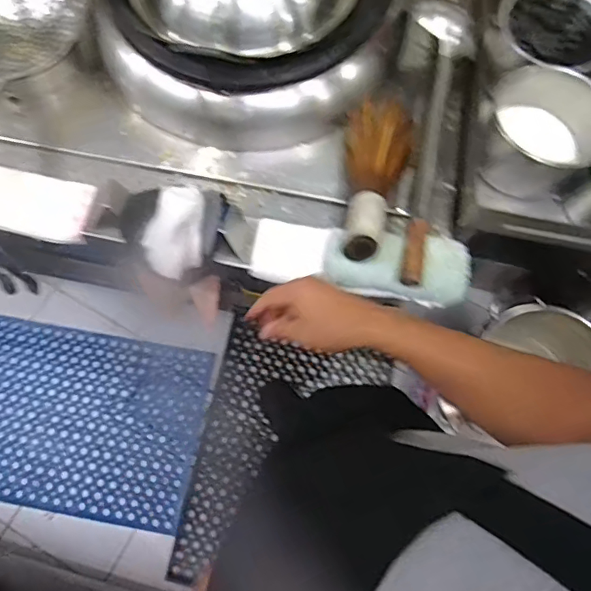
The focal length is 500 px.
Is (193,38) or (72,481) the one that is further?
(72,481)

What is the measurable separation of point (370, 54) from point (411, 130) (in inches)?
5.62

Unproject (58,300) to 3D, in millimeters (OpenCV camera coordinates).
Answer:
(-792, 17, 1623)

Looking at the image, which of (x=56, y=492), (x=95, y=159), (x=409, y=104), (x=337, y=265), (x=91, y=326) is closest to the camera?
(x=337, y=265)

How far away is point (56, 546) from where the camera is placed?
1350mm

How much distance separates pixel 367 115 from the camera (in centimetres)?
80.9

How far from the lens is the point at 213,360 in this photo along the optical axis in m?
1.512

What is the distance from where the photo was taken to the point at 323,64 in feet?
2.508

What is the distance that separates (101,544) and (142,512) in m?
0.129

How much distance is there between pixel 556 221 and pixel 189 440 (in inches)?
44.43

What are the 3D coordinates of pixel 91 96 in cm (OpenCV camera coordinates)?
(-37.6, -36.6, 89.1)

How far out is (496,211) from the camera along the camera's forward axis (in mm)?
748

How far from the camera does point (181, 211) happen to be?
670 mm

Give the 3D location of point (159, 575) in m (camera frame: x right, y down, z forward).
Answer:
(-0.369, 0.750, 1.355)

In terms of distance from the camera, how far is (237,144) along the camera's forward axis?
99.4cm

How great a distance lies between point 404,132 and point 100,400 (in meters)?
1.177

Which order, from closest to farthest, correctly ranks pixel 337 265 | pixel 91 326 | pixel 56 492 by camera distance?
1. pixel 337 265
2. pixel 56 492
3. pixel 91 326

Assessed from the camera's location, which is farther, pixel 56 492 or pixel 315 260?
pixel 56 492

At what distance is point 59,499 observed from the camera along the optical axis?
139.9 centimetres

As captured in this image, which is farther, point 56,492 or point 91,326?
point 91,326

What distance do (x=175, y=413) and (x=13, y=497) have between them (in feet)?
1.658

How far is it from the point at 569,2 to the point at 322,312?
2.067 feet

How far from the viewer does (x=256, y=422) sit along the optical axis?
1464 millimetres
